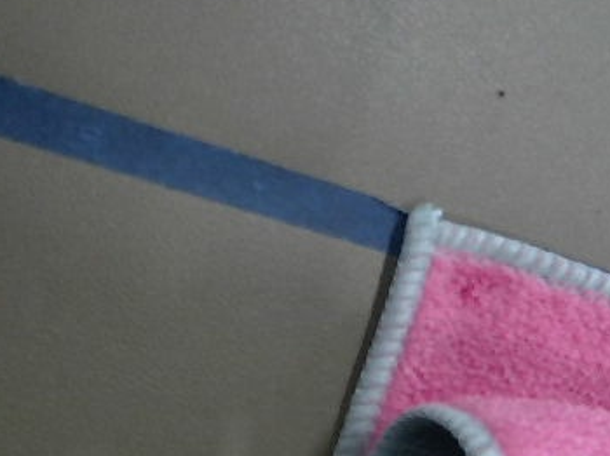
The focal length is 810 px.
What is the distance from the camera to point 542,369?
17.3 centimetres

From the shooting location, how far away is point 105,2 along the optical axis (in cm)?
14.9

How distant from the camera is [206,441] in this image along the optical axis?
0.154 metres

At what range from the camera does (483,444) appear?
13.5 centimetres

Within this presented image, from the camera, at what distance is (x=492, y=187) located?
0.567 ft

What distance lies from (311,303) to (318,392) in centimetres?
1.8

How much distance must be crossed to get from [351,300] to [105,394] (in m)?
0.051

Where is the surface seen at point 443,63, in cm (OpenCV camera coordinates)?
(2.8, -3.4, 17.0)

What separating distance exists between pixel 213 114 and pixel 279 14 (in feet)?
0.077

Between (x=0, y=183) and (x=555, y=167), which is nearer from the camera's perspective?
(x=0, y=183)

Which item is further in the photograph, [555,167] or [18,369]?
[555,167]

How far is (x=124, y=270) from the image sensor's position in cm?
15.0

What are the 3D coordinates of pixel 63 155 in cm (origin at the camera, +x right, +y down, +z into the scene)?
(-4.3, -1.3, 14.6)

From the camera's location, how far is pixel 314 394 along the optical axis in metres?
0.161

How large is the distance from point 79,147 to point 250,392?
56mm

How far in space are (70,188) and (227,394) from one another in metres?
0.049

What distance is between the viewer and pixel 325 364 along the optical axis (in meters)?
0.161

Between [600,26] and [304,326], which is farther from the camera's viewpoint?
[600,26]

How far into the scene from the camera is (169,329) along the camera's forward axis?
0.152 m

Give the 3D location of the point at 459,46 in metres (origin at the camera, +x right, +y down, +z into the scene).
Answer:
(0.032, -0.037, 0.171)
